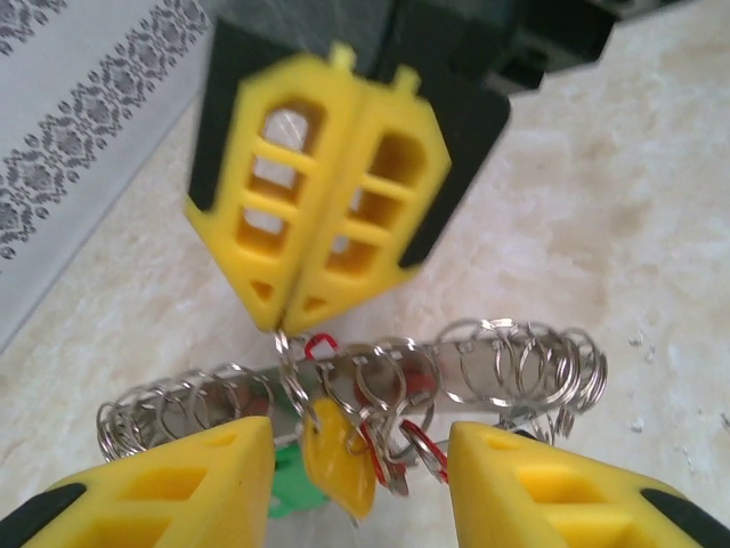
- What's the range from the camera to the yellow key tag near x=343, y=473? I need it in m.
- Approx. 0.11 metres.
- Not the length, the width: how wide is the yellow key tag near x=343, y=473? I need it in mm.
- Approx. 16 millimetres.
